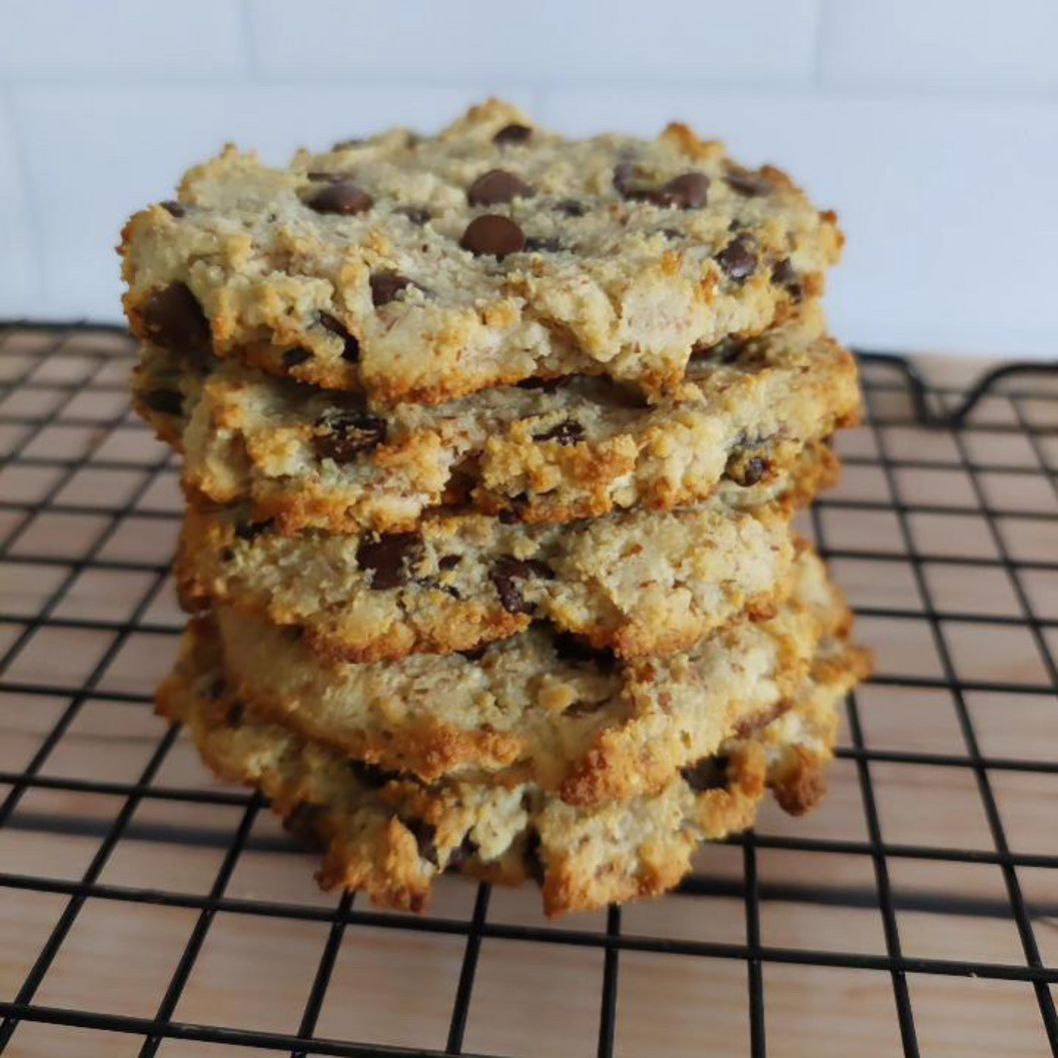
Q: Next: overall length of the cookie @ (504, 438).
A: Approx. 8.3 cm.
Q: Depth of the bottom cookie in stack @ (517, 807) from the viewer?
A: Approx. 25.5 cm.
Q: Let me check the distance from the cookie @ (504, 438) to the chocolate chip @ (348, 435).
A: Approx. 1.8 cm.
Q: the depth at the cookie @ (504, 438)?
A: Approx. 23.4 cm.
